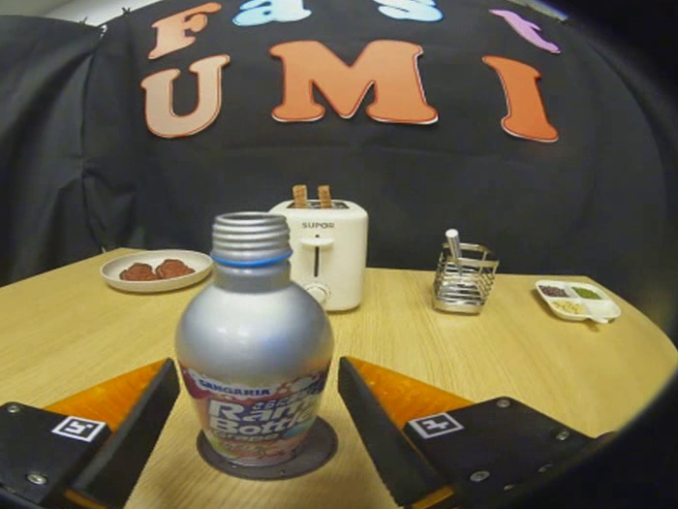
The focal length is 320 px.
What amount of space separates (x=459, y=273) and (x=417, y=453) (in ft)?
1.376

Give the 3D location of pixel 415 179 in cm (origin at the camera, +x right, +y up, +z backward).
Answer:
(18.3, 19.2, -70.3)

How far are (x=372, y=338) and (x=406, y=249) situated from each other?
418 millimetres

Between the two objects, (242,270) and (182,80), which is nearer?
(242,270)

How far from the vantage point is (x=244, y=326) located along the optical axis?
112 mm

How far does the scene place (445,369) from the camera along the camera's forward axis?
31.1cm

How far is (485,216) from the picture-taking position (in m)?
0.704

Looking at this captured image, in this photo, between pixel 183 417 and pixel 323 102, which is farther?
pixel 323 102

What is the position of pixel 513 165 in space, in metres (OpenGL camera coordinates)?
(0.441, 0.234, -0.654)

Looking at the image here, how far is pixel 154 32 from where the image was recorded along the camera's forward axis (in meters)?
0.616

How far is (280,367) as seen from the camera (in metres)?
0.112

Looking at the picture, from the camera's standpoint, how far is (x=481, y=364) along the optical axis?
0.315 m

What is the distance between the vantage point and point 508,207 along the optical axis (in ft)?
2.260

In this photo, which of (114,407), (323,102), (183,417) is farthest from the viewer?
(323,102)

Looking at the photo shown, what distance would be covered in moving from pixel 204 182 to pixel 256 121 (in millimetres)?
236

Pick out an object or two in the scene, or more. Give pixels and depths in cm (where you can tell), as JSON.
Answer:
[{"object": "wire utensil holder", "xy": [465, 279]}, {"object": "bottle", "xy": [254, 349], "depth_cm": 10.9}, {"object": "white plate", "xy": [192, 259], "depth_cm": 60.4}, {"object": "tabletop", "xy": [492, 349], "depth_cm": 34.3}, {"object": "white toaster", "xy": [334, 247], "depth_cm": 40.9}, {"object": "dark round coaster", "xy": [320, 447]}]

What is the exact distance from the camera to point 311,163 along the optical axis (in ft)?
2.368

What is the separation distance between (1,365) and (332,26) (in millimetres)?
973
